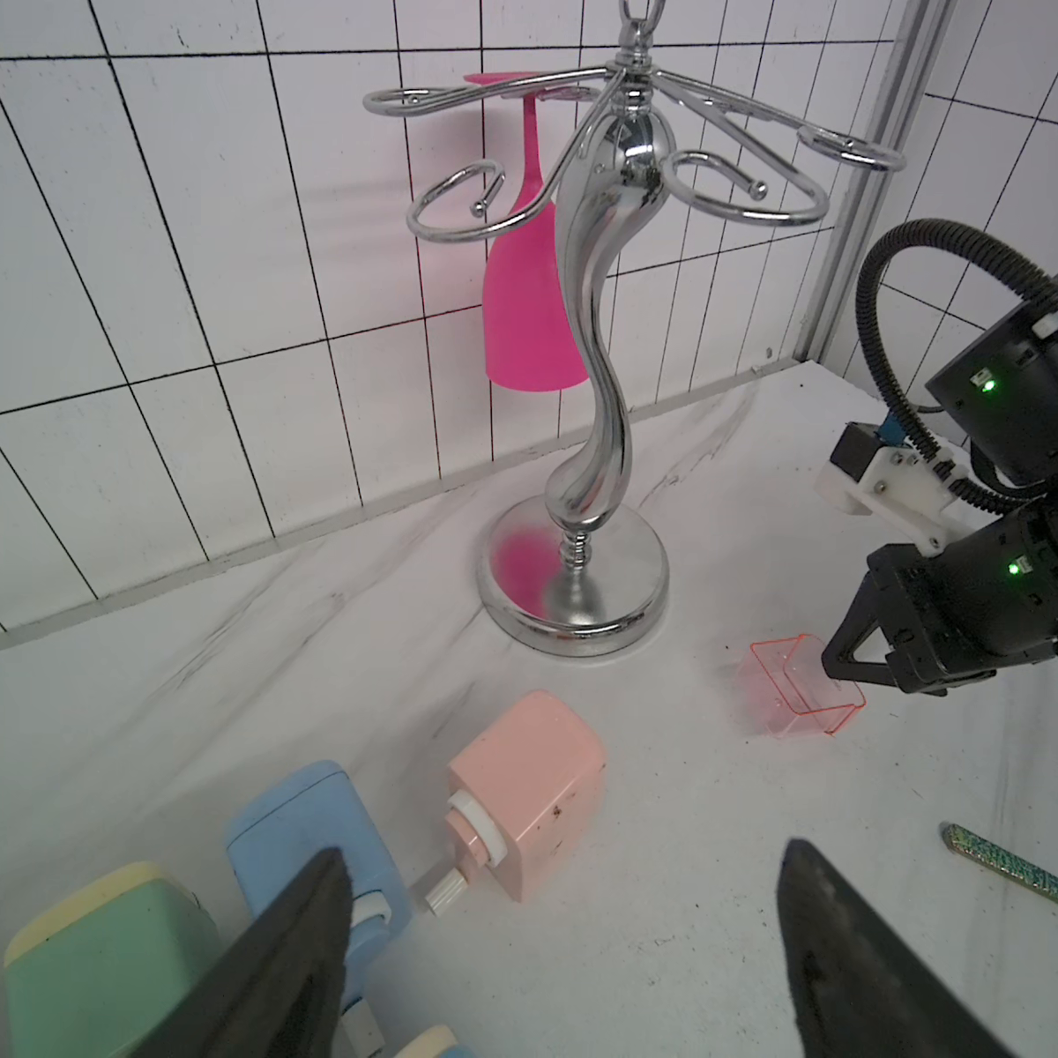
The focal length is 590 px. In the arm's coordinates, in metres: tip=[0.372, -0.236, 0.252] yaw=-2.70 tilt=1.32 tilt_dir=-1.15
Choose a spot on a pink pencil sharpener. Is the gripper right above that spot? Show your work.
Pink pencil sharpener: at (532, 787)
Where the gripper would land: below the image
Error right in the image ≈ 0.005 m
Error up in the image ≈ 0.090 m
Image right, in the arm's axes = (cos(yaw), sin(yaw)) = (cos(-2.70), sin(-2.70)) = (-0.904, -0.427)
Image up, in the arm's axes = (-sin(yaw), cos(yaw)) = (0.427, -0.904)
Move = error right × image right + error up × image up = 0.005 × (-0.904, -0.427) + 0.090 × (0.427, -0.904) = (0.034, -0.083) m
New position = tip + move = (0.372, -0.236) + (0.034, -0.083) = (0.406, -0.319) m
Length of the move = √(0.034² + (-0.083)²) = 0.090 m
Lined up (within 0.02 m)? 0.090 ≥ 0.02, so no
